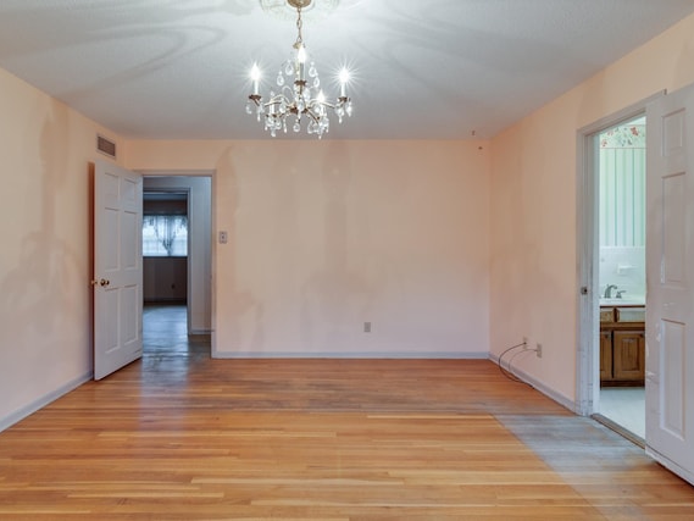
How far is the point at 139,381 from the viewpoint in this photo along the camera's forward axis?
3.88 metres

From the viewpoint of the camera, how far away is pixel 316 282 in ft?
15.5

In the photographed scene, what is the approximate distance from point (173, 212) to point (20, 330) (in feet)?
27.3

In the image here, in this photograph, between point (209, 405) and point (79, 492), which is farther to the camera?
point (209, 405)

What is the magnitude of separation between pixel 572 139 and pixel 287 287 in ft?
10.2

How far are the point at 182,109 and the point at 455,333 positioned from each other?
3.61 metres

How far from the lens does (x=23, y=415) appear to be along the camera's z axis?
302 centimetres

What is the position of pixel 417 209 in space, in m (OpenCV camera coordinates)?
(0.80, -0.58, 4.73)

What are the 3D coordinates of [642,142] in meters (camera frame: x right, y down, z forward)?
(2.88, -1.15, 4.06)

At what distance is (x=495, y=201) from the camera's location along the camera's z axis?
4587 mm

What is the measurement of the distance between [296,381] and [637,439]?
2.62 meters

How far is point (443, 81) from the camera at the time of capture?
304cm

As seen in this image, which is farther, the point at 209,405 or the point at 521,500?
the point at 209,405

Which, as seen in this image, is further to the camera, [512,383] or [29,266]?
[512,383]

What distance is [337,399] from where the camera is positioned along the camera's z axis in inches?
134

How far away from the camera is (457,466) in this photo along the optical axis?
7.67 feet

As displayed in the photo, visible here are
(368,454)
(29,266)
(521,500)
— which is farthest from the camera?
(29,266)

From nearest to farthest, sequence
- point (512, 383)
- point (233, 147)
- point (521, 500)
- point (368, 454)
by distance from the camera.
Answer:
point (521, 500) < point (368, 454) < point (512, 383) < point (233, 147)

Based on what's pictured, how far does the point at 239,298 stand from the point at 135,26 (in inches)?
116

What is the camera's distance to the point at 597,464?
93.8 inches

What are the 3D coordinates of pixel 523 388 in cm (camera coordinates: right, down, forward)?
(156, 113, 369)

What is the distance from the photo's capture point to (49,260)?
3.36 m

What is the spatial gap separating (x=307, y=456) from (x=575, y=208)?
259 cm
